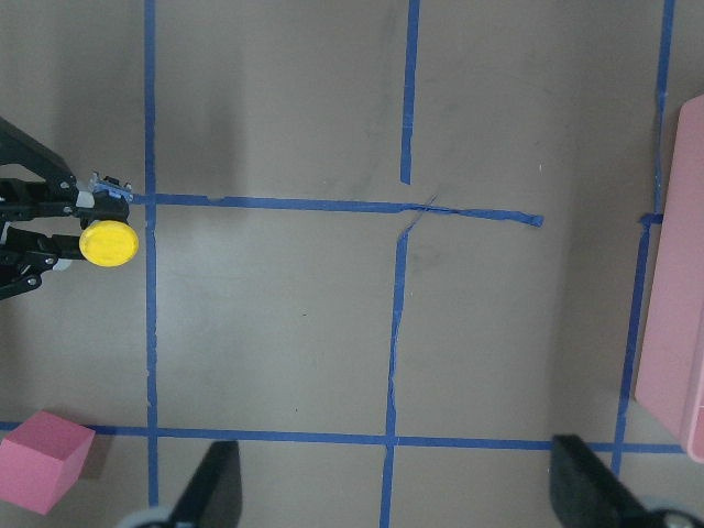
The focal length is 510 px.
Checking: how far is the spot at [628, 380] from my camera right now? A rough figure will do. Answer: In camera coordinates, the spot at [628, 380] has a depth of 52 centimeters.
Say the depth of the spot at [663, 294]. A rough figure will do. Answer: The picture puts the spot at [663, 294] at a depth of 48 centimeters.
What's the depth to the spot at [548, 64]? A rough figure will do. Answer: From the look of it, the spot at [548, 64] is 47 centimeters from the camera.
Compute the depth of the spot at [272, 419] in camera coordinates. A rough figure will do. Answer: The estimated depth of the spot at [272, 419] from the camera is 52 centimeters.
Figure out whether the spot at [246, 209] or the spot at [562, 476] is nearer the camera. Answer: Between the spot at [562, 476] and the spot at [246, 209], the one closer to the camera is the spot at [562, 476].
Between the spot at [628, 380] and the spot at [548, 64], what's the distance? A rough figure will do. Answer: A straight line from the spot at [628, 380] to the spot at [548, 64] would be 32 centimeters long.
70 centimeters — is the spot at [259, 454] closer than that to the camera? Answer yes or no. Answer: yes
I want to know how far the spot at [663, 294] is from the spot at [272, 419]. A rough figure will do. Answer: The segment joining the spot at [663, 294] and the spot at [272, 419] has a length of 40 centimeters.
